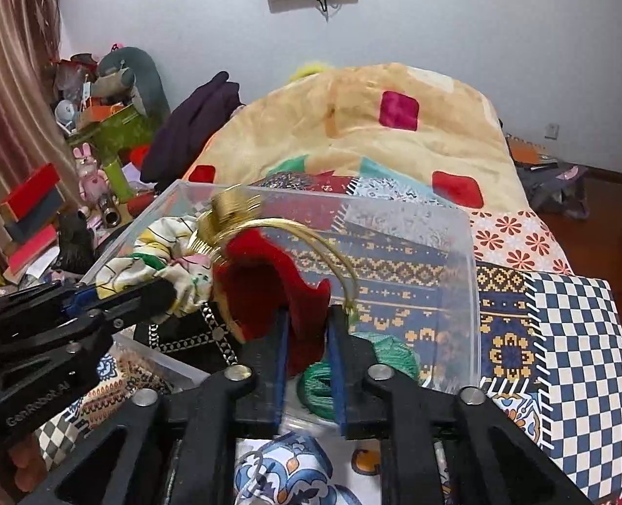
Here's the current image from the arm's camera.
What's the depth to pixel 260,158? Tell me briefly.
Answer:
The depth of pixel 260,158 is 0.623 m.
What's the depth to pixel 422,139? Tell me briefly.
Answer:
The depth of pixel 422,139 is 0.544 m.
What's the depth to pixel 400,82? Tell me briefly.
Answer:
The depth of pixel 400,82 is 0.586 m.
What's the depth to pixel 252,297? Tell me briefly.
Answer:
The depth of pixel 252,297 is 0.110 m.
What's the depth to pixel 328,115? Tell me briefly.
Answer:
The depth of pixel 328,115 is 0.611 m.
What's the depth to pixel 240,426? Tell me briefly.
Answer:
The depth of pixel 240,426 is 0.062 m.
